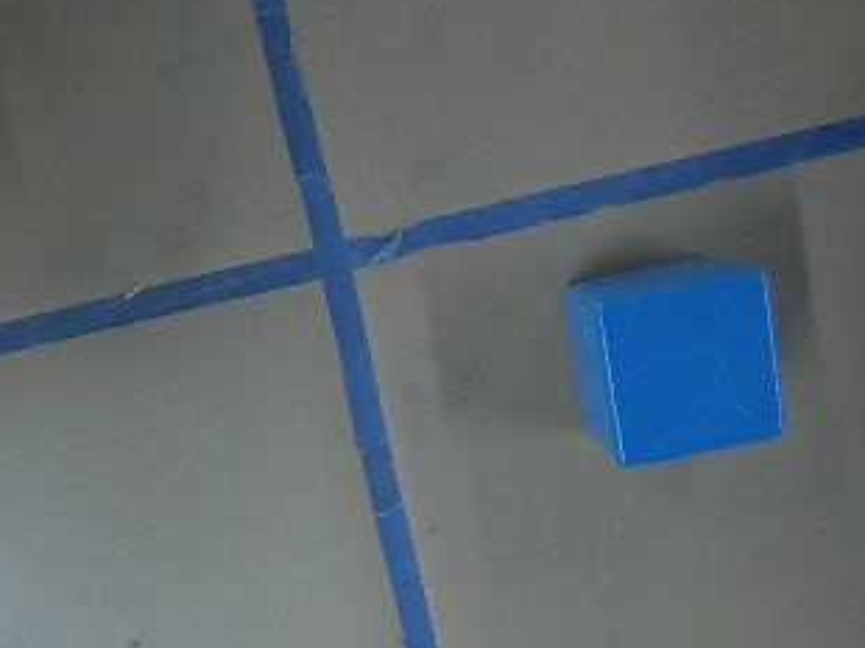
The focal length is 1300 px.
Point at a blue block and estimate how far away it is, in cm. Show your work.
Pixel: (679, 370)
Opposite edges: (578, 377), (773, 344)
Size in the image = sqrt((773 - 578)^2 + (377 - 344)^2) = 198 px
Real size: about 5.8 cm
Distance from the camera = focal length * real size / size in the image = 1300 * 5.8 / 198 = 38.1 cm
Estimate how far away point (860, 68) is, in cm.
39.8
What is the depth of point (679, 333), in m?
0.363
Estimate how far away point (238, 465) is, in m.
0.422
